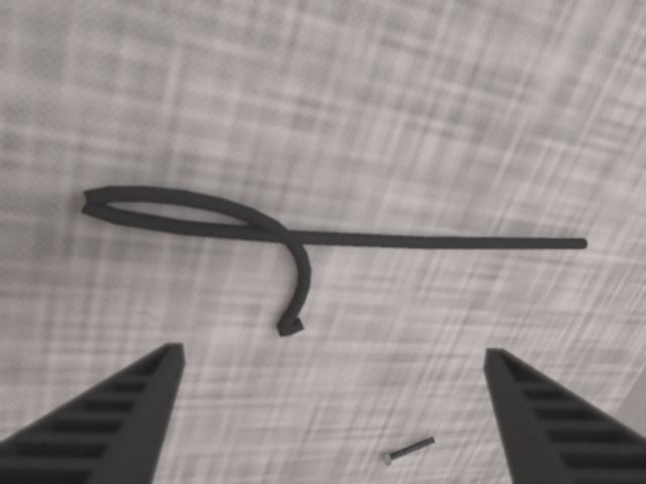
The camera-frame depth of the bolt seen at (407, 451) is 23.9 cm.
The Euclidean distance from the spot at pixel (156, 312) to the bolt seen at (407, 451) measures 12.7 cm.
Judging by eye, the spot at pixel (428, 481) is 26.0 cm from the camera.
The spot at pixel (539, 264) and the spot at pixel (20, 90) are 17.8 cm apart.
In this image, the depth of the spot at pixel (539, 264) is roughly 21.8 cm.
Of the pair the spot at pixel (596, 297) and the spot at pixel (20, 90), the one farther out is the spot at pixel (596, 297).
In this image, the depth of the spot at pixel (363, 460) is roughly 23.7 cm.
